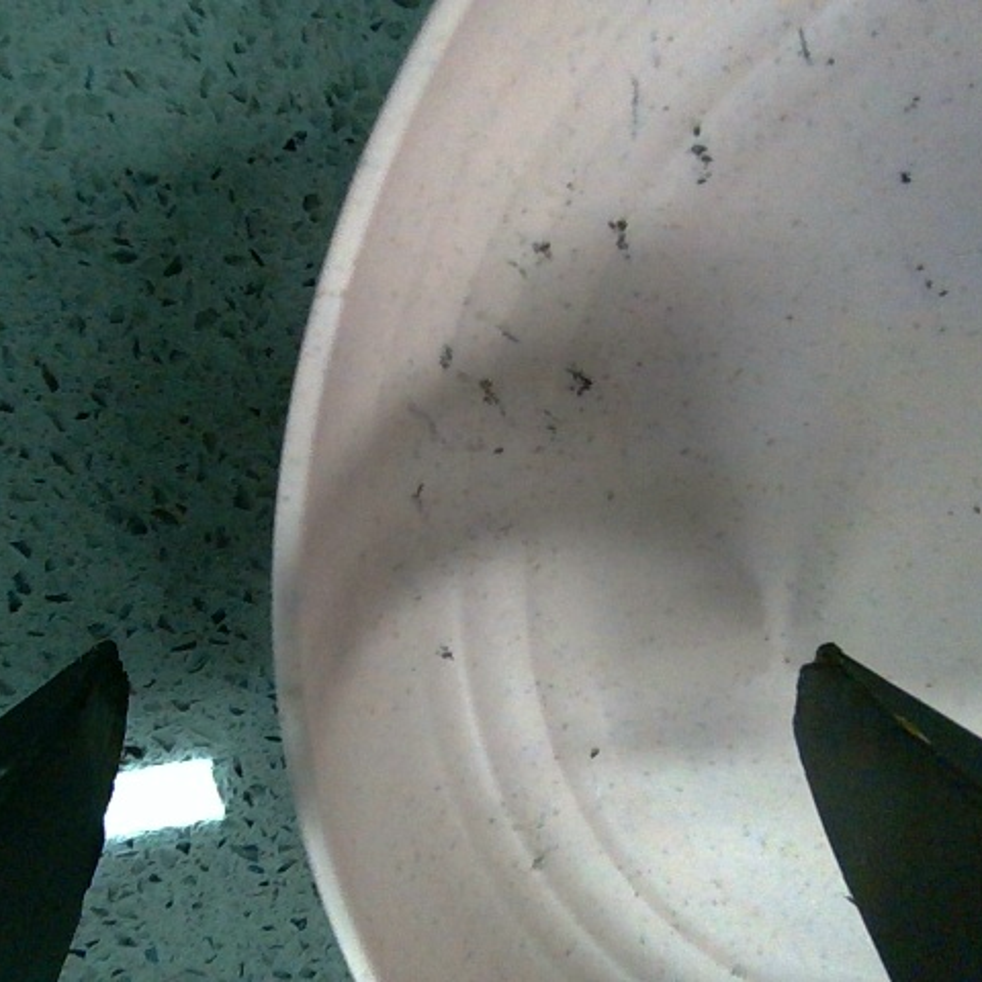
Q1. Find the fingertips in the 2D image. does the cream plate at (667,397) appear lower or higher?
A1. higher

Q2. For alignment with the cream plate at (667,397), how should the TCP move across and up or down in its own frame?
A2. right by 1.1 inches; up by 1.1 inches

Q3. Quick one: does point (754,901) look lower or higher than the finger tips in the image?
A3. lower

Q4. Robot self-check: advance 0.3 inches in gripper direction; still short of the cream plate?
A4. yes

